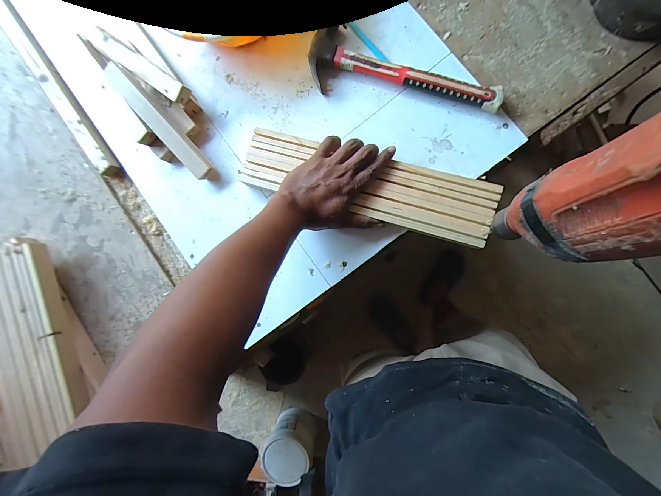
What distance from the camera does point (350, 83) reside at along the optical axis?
1.409ft

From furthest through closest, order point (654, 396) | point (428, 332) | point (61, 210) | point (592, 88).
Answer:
point (654, 396), point (428, 332), point (61, 210), point (592, 88)

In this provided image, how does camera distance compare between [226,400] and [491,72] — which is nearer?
[491,72]

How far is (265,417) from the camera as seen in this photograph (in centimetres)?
130.9

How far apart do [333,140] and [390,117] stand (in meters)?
0.099

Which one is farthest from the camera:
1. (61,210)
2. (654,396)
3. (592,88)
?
(654,396)

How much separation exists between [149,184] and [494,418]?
531mm

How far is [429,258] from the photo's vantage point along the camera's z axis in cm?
123.2

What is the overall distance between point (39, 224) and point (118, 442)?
1.748 feet

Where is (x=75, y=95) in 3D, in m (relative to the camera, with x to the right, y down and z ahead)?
(-0.419, -0.252, 0.482)

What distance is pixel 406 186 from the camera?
0.388 metres

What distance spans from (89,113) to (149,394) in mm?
540

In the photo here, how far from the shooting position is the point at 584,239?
0.189m

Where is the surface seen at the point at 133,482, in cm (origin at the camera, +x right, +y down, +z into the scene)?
(-7.9, 9.4, 11.7)

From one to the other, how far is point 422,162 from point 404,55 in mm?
160

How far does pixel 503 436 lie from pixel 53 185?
0.687m

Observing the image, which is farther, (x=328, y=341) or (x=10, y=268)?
(x=328, y=341)

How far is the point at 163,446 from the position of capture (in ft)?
0.419

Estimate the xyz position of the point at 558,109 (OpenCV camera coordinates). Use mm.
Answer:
(309, -188, 397)

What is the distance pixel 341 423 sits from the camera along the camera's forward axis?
1.375 feet

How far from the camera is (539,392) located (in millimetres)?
413

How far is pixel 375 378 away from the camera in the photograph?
0.474 metres
